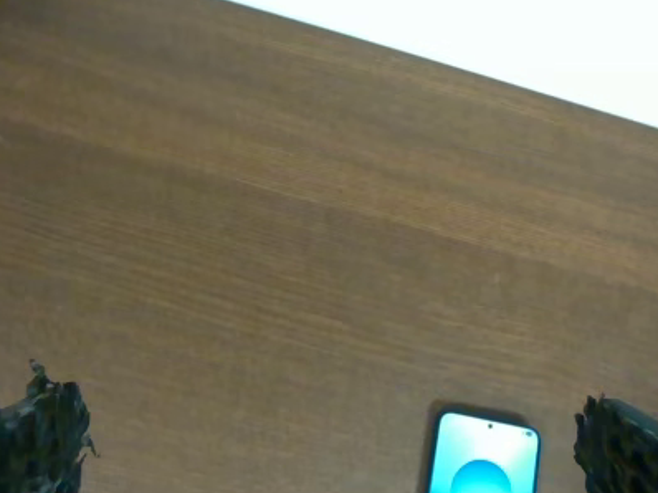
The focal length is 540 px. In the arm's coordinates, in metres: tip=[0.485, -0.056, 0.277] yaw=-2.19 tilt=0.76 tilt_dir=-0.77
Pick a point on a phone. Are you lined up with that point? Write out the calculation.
Phone: at (480, 483)
Where the gripper would land if it went straight down: (278, 401)
Offset right in the image ~ 0.140 m
Offset up in the image ~ -0.053 m
Image right, in the arm's axes = (cos(yaw), sin(yaw)) = (cos(-2.19), sin(-2.19)) = (-0.580, -0.814)
Image up, in the arm's axes = (-sin(yaw), cos(yaw)) = (0.814, -0.580)
Move = offset right * image right + offset up * image up = 0.140 * (-0.580, -0.814) + (-0.053) * (0.814, -0.580) = (-0.124, -0.083) m
Goal = tip + move = (0.485, -0.056) + (-0.124, -0.083) = (0.361, -0.139) m
Length of the move = sqrt((-0.124)**2 + (-0.083)**2) = 0.149 m
Lined up (within 0.02 m)? 0.149 >= 0.02, so no
